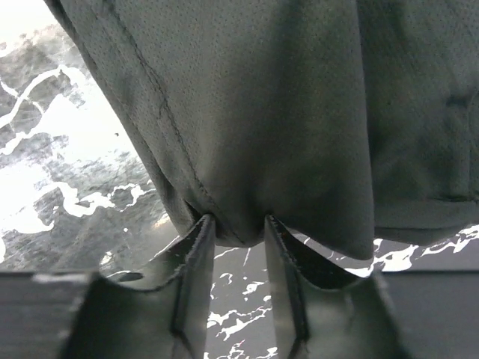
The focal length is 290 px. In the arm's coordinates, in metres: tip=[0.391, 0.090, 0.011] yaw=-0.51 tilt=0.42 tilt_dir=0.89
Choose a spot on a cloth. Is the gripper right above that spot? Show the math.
Cloth: pixel (325, 115)
Going straight down, the gripper lands at: (238, 220)
Offset right in the image ~ 0.034 m
Offset up in the image ~ 0.056 m
Image right, in the arm's axes = (cos(yaw), sin(yaw)) = (cos(-0.51), sin(-0.51)) = (0.873, -0.488)
Image up, in the arm's axes = (-sin(yaw), cos(yaw)) = (0.488, 0.873)
Move = offset right * image right + offset up * image up = 0.034 * (0.873, -0.488) + 0.056 * (0.488, 0.873) = (0.057, 0.032) m
New position = tip + move = (0.391, 0.090) + (0.057, 0.032) = (0.448, 0.122) m
Distance to move = sqrt(0.057**2 + 0.032**2) = 0.065 m
Lined up (within 0.02 m)? 0.065 >= 0.02, so no
